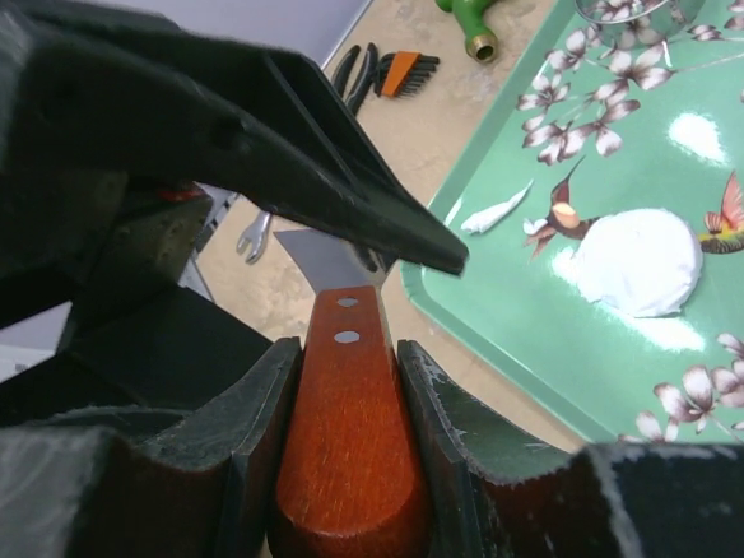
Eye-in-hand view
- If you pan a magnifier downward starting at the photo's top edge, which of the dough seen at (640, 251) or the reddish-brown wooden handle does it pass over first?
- the dough
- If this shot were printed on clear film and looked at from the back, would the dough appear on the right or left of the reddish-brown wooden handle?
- left
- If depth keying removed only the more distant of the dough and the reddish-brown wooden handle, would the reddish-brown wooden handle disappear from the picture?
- no
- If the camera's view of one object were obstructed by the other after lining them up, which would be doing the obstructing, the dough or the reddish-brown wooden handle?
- the reddish-brown wooden handle
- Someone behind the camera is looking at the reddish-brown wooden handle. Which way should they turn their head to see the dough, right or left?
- right
